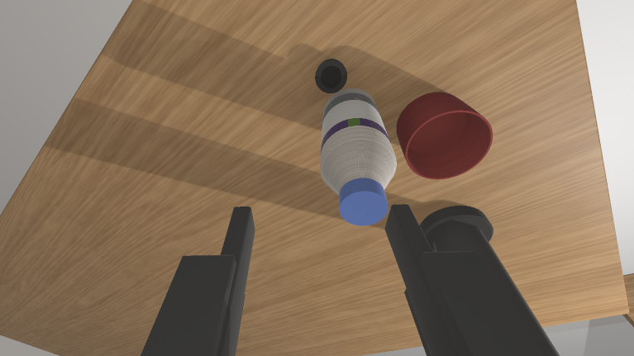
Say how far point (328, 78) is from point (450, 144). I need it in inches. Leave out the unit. 6
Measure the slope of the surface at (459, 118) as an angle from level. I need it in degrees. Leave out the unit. 0
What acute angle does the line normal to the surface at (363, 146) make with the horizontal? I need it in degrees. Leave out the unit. 28
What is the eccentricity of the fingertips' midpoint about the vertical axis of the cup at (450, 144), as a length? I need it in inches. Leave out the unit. 5
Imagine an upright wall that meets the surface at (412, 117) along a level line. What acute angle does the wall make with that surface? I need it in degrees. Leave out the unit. 2
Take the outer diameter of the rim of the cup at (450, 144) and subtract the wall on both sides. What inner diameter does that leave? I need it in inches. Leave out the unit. 3
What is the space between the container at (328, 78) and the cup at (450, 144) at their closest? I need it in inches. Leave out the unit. 3
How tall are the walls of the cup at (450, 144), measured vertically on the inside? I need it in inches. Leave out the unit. 2
